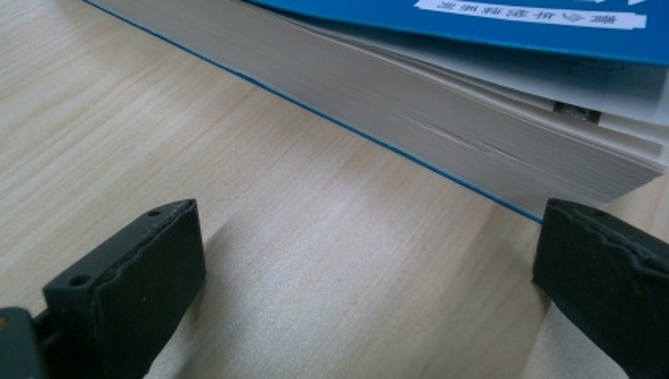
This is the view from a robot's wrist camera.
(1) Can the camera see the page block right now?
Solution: Yep
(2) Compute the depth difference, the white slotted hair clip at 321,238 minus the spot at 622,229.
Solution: No white slotted hair clip in this image
